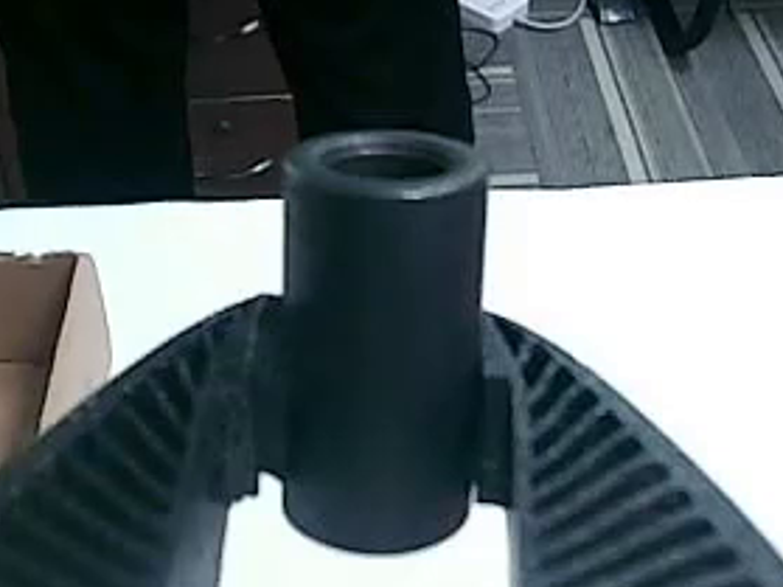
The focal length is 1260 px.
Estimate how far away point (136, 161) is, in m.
1.095
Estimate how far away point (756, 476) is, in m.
0.403
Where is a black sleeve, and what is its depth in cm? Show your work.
Location: (383, 296)
Edges: (369, 551), (389, 133)
Apparent span = √((389 − 369)² + (551 − 133)²) = 418 px
True span ≈ 4.7 cm
Depth = focal length × true span / apparent span = 1260 × 4.7 / 418 = 14.2 cm
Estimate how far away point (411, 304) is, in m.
0.132
